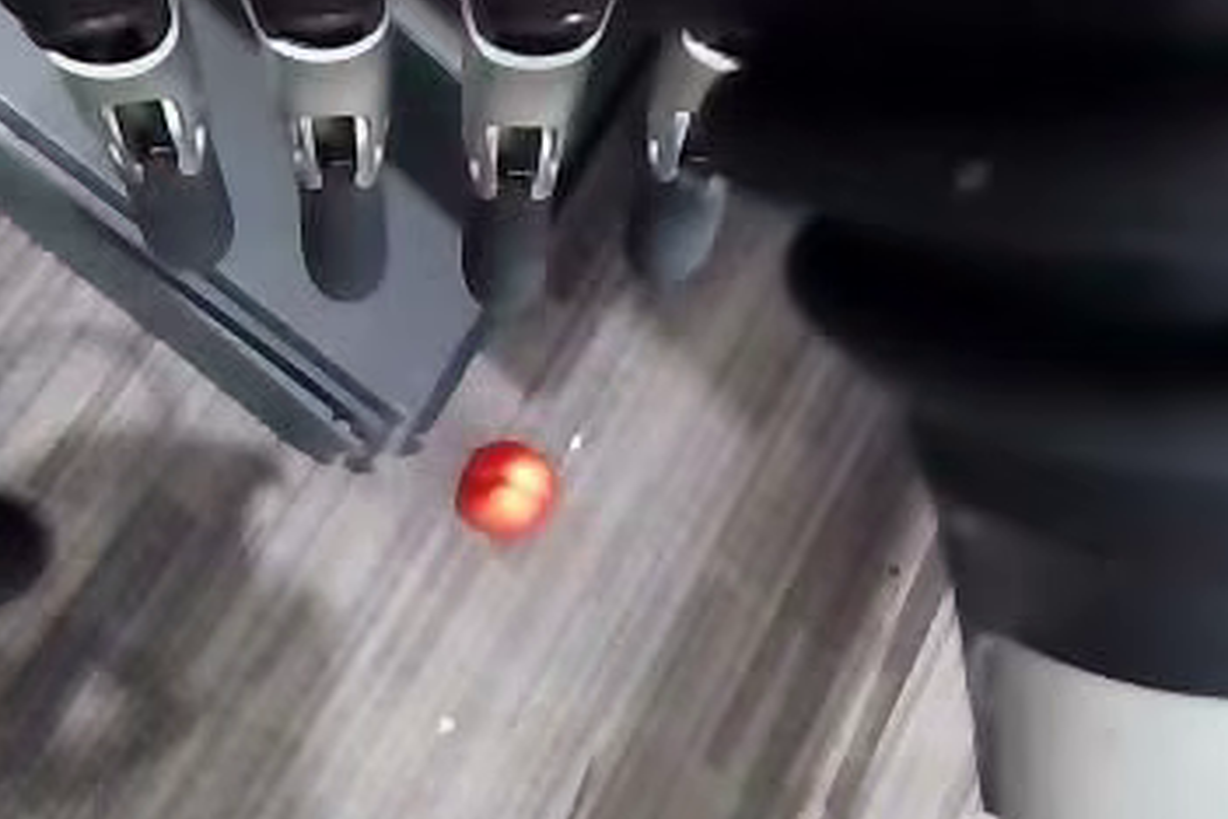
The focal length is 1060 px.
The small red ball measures 0.059m across.
